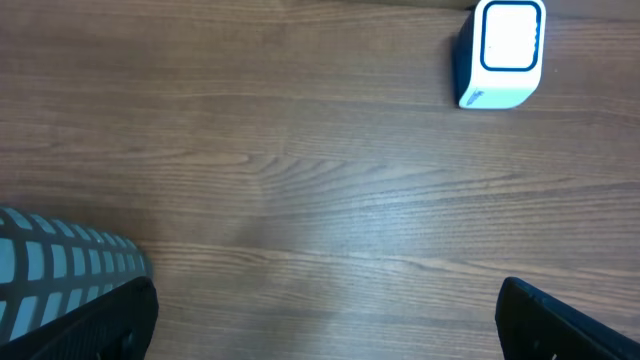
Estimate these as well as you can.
(1) Which one is farther, camera-wise: the surface at (53, 335) or the surface at (356, 334)?
Solution: the surface at (356, 334)
(2) How much distance separates the camera from the surface at (558, 263)?
Solution: 42 cm
(3) distance camera the surface at (371, 164)
Solution: 44 cm
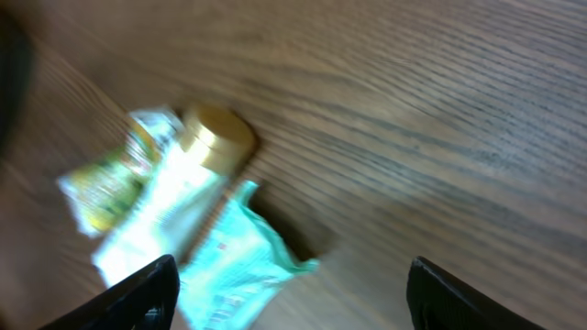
(4) Which one is farther, camera-wise: the surface at (541, 117) or the surface at (87, 69)?
Solution: the surface at (87, 69)
(5) How much distance separates the camera from the surface at (353, 298)?
Solution: 20 cm
(6) distance camera the surface at (450, 306)
Solution: 7 cm
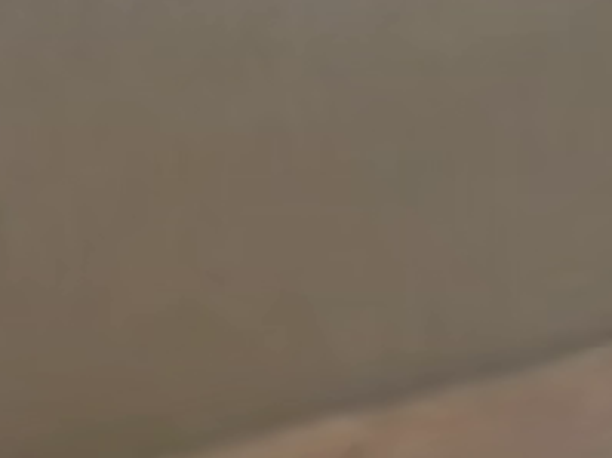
(7) How much distance separates the camera from the surface at (262, 416)?
Solution: 67 cm
(8) distance camera the surface at (475, 278)
Solution: 63 cm
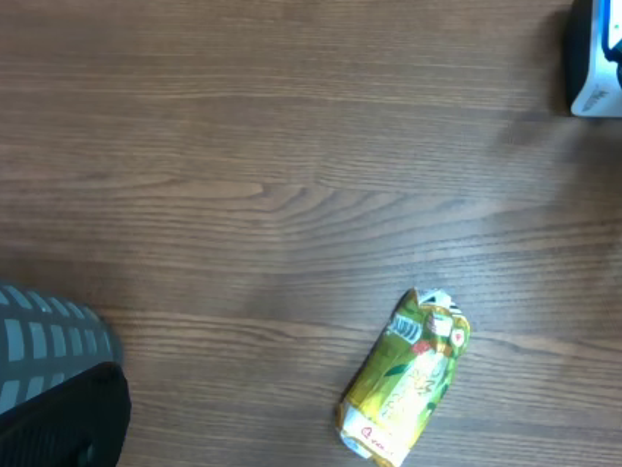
(9) How much distance separates the camera from the surface at (491, 442)?
Solution: 38 cm
(10) distance camera the surface at (76, 327)
Solution: 37 cm
